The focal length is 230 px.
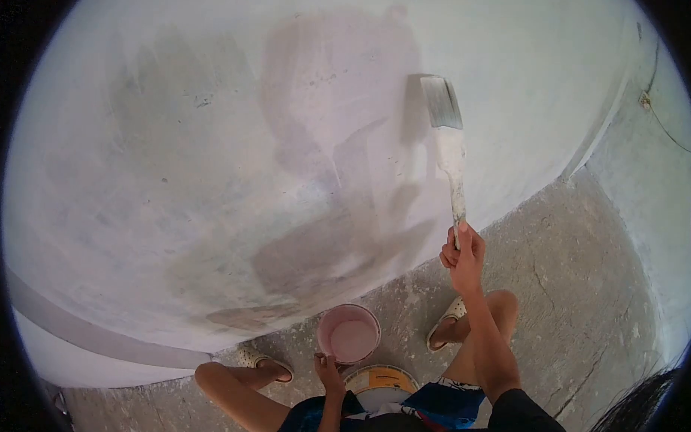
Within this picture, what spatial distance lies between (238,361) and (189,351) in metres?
0.226

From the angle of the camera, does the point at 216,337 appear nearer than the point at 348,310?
No

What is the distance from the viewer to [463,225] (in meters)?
0.304

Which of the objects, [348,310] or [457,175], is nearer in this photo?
[457,175]

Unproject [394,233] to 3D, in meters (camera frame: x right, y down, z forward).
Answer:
(0.122, 0.044, 0.568)

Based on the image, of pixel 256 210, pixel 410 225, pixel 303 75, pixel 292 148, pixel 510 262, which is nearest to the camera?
pixel 303 75

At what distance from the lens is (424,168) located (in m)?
0.409

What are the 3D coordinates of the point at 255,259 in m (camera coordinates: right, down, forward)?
(-0.169, 0.080, 0.406)

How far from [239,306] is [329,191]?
1.360 feet

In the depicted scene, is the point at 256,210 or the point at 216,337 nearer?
the point at 256,210

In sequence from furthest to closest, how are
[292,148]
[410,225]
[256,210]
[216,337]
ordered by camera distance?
[216,337], [410,225], [256,210], [292,148]

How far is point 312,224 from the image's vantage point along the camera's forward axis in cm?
40.0

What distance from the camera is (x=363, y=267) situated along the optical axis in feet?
2.175

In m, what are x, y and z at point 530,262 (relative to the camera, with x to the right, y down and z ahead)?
(0.905, 0.224, 0.849)

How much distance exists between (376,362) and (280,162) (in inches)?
32.86

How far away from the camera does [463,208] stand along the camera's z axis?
0.302m

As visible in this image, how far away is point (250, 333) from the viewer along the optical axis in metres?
0.767

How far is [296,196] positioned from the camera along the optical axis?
33.1 cm

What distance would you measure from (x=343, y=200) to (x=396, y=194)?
4.50 inches

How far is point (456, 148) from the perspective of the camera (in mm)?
261

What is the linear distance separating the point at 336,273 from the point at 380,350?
425mm

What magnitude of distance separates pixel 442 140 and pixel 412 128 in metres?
0.078

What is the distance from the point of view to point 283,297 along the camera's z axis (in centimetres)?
59.7
